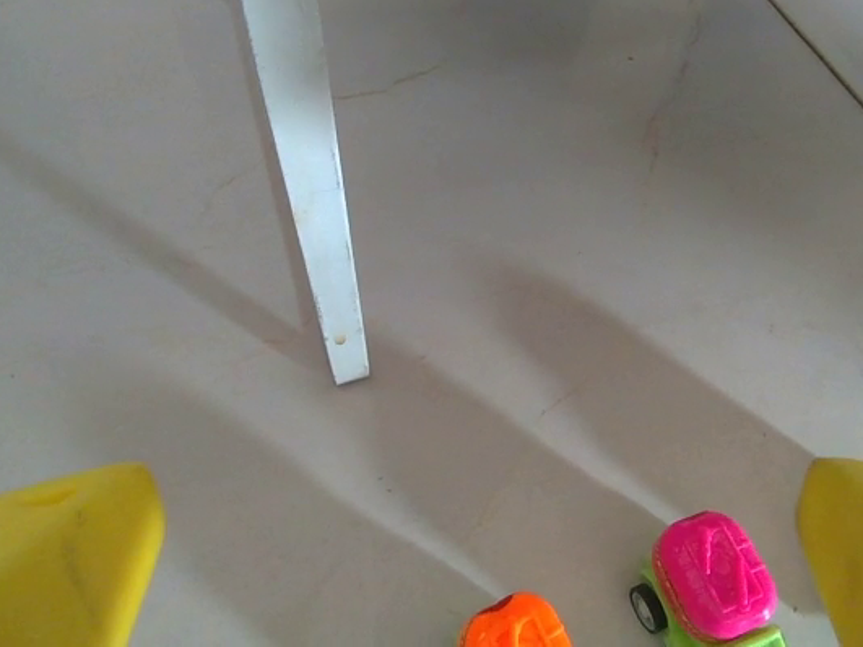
**Which side of the frame, right or left, would you cut away to lose the orange-topped car at (522, 621) while keeping the magenta-topped car at (706, 590)? Format: JSON**
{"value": "left"}

**With the camera turned upside down around its lens axis, which side of the orange-topped car at (522, 621) would the magenta-topped car at (706, 590) be on, left or right? Format: JSON**
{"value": "left"}

